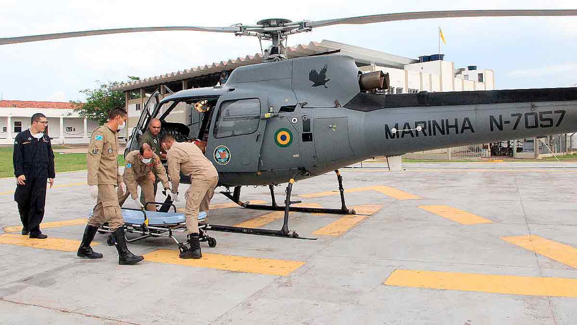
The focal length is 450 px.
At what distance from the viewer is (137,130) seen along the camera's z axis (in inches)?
332

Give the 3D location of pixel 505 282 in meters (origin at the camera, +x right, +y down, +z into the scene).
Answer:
(2.21, 1.22, 4.55)

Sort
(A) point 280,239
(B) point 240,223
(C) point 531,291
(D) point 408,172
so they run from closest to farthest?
1. (C) point 531,291
2. (A) point 280,239
3. (B) point 240,223
4. (D) point 408,172

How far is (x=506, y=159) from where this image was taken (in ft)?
89.1

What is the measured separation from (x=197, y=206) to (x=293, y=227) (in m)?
2.26

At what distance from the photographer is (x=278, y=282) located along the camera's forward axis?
475 cm

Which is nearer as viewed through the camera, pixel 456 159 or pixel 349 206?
pixel 349 206

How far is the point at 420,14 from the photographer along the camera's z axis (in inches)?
228

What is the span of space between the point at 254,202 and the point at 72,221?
3.99 metres

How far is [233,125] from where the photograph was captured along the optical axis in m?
7.50

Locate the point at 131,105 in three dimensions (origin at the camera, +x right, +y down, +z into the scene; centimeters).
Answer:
(-1799, -654, 5100)

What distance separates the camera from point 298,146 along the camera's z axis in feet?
23.7

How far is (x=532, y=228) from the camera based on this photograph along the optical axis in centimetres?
715

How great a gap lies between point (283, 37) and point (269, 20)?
0.56 m

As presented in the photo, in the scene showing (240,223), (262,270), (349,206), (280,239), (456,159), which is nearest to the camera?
(262,270)

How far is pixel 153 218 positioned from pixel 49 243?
177cm

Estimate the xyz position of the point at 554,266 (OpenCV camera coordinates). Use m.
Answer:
(3.05, 1.19, 5.12)

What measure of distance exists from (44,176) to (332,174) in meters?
12.1

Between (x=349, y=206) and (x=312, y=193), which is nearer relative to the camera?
(x=349, y=206)

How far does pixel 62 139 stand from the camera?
6856 cm

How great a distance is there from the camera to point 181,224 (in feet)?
21.5

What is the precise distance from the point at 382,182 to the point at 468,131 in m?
7.97
